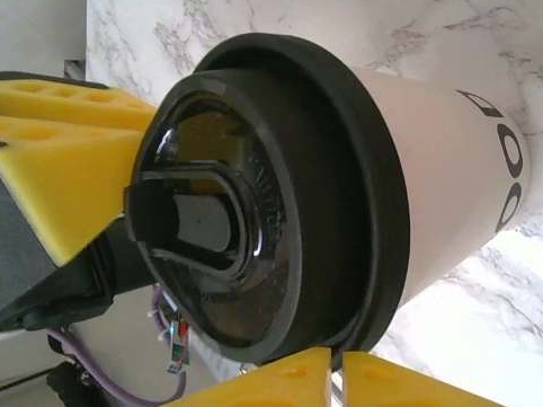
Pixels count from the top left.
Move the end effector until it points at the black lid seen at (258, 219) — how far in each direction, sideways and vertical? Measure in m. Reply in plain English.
0.017 m to the left and 0.029 m up should do it.
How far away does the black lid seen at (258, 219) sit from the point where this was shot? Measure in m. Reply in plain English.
0.093 m from the camera.
